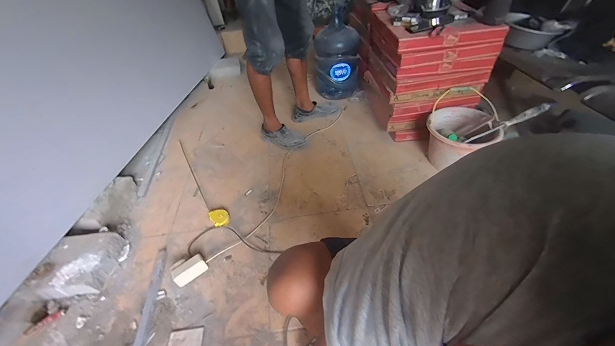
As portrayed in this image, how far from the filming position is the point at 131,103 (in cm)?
173.7

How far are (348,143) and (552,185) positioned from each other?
1235mm

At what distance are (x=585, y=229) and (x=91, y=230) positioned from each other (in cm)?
137.6

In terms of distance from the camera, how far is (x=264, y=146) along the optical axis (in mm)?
1356

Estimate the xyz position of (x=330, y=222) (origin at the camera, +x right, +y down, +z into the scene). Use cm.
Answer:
(8.9, 19.4, 102.2)

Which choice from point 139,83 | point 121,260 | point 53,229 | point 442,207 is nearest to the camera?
point 442,207

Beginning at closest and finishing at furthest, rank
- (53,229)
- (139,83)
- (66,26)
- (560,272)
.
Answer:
(560,272) → (53,229) → (66,26) → (139,83)

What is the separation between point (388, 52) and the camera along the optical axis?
3.664 feet

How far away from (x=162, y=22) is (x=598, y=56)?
235.8 centimetres

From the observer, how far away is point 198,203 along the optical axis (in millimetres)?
1121

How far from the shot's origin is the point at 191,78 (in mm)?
2058

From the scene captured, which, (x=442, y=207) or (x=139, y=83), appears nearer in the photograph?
(x=442, y=207)

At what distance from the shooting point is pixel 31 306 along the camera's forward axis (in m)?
0.84

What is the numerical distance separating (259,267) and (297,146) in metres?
0.64

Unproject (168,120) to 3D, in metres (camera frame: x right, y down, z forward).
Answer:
(-0.883, -0.331, 1.641)

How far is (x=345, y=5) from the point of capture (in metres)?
2.26

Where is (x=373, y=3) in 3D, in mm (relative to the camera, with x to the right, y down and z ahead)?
(343, -888, 1364)

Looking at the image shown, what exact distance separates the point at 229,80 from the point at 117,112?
0.78 meters

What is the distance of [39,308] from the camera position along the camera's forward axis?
0.84 m

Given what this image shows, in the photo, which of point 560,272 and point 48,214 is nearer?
point 560,272

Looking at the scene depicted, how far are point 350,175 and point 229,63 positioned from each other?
4.809 feet

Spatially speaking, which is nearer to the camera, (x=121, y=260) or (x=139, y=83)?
(x=121, y=260)

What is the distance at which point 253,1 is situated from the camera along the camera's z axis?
37.03 inches
